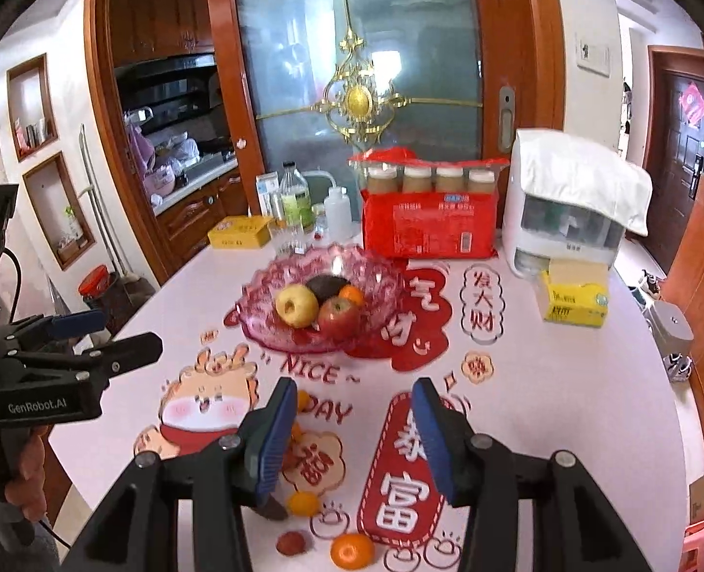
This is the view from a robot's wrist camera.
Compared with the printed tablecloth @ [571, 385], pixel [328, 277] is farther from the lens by 7 inches.
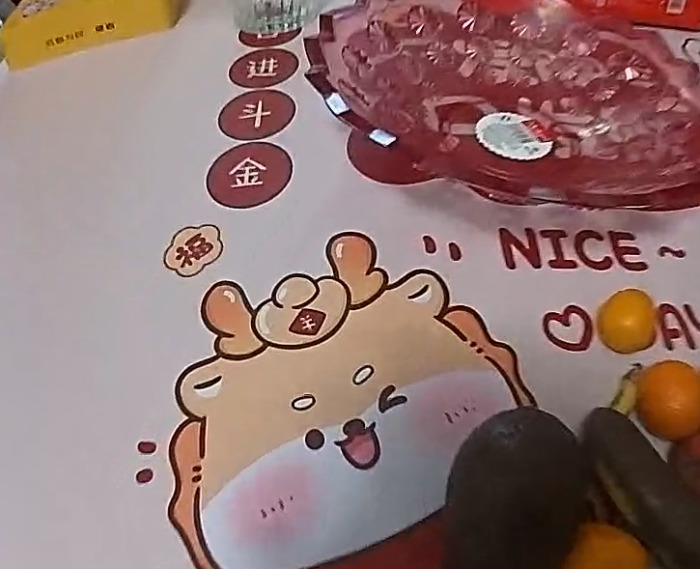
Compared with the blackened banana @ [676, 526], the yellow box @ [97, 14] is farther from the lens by 12 inches.
